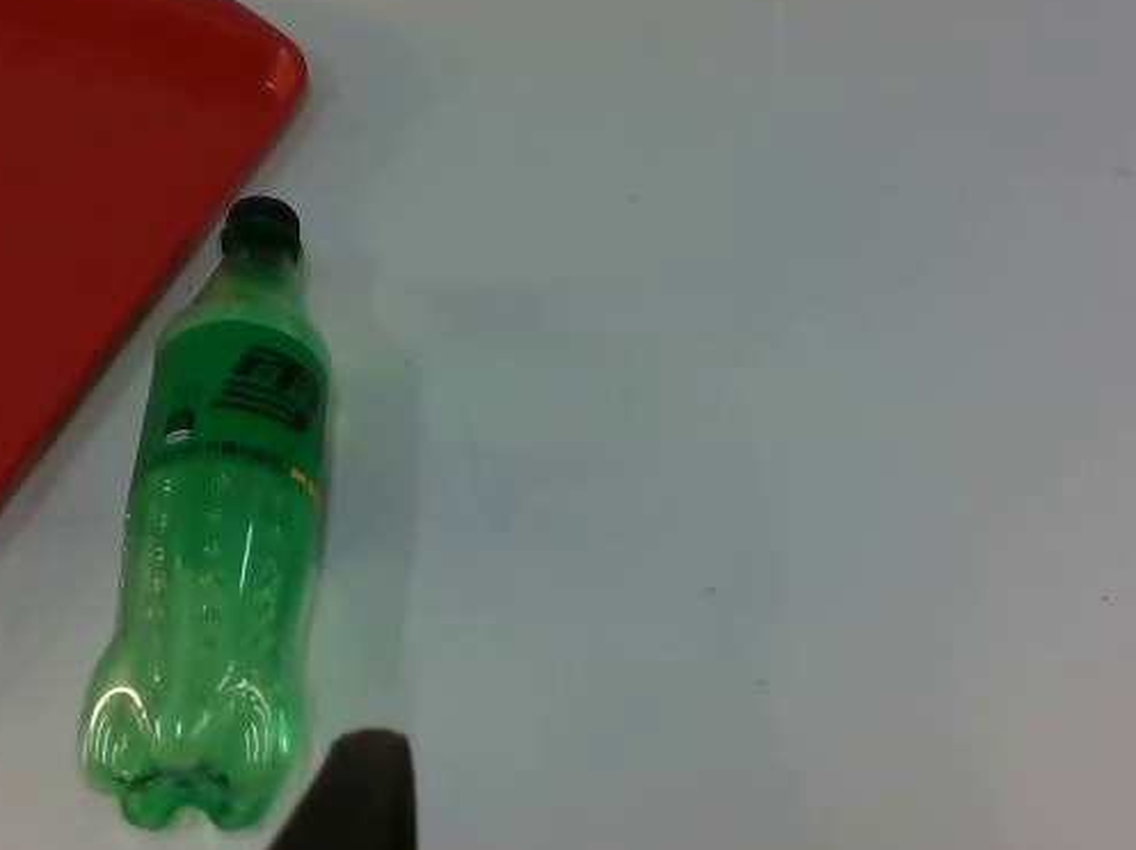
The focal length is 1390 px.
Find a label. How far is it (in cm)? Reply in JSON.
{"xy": [236, 391], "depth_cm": 44.8}
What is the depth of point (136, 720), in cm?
39.8
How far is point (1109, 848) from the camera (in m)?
0.401
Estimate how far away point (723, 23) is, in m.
0.666
